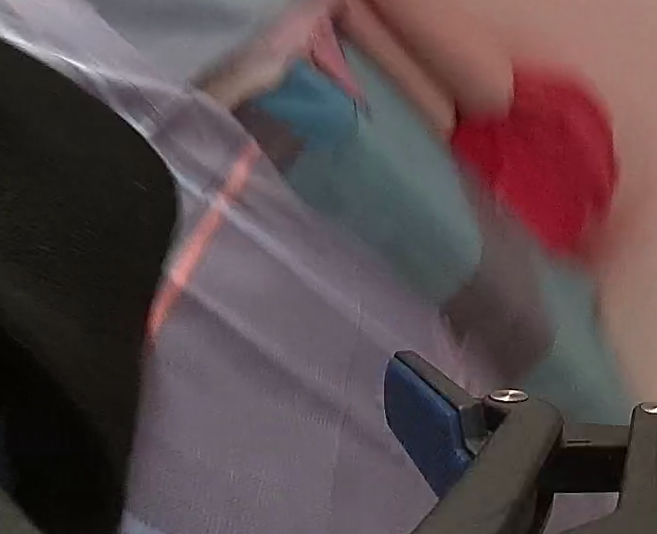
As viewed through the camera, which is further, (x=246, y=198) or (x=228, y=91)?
(x=228, y=91)

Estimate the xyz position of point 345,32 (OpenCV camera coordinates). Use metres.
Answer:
(0.035, -0.388, 1.114)

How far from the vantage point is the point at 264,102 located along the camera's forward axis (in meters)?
0.765

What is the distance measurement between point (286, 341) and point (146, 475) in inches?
4.24

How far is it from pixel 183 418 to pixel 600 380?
0.915 meters

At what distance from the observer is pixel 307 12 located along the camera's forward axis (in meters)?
0.999

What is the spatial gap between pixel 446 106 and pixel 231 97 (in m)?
0.552

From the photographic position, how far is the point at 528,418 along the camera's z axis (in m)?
0.095

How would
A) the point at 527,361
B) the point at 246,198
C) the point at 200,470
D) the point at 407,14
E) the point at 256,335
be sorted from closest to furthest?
the point at 200,470 → the point at 256,335 → the point at 246,198 → the point at 527,361 → the point at 407,14

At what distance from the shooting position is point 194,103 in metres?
0.360

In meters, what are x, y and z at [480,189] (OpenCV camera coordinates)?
(0.258, -0.126, 1.154)

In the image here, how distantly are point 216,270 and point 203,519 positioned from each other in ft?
0.377

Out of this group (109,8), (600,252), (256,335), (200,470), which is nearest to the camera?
(200,470)

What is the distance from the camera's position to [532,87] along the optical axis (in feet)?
4.110

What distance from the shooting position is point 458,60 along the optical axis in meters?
1.153

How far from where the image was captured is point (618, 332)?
120.2 centimetres

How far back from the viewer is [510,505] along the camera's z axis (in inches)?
2.89

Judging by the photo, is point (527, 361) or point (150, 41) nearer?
point (150, 41)

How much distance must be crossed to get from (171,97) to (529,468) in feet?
0.984

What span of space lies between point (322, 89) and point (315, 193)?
0.121m

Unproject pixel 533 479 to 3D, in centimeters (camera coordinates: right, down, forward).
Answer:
(2.5, 2.6, 8.0)

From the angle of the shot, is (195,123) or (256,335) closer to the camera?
(256,335)

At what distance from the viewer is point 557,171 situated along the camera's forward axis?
1.284m
